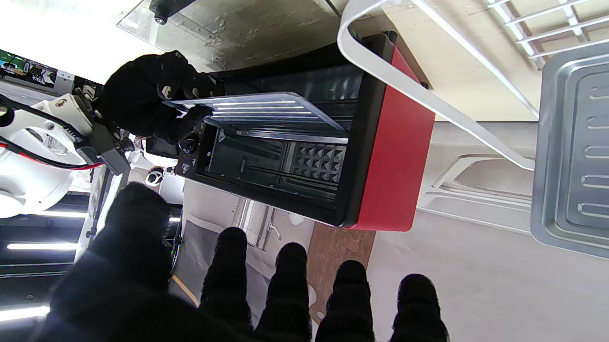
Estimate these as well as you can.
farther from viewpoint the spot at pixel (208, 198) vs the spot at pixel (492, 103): spot at pixel (208, 198)
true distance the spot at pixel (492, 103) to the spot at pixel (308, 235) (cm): 43
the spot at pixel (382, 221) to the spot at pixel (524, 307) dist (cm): 29
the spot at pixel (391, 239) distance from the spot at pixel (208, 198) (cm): 69
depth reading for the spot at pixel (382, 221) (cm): 26
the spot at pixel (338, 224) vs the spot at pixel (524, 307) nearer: spot at pixel (338, 224)
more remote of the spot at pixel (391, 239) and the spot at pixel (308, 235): spot at pixel (308, 235)
